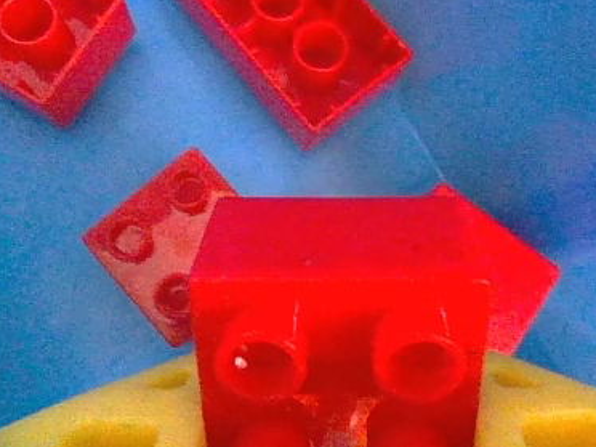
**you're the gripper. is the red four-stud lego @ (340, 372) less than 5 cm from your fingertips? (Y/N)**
Y

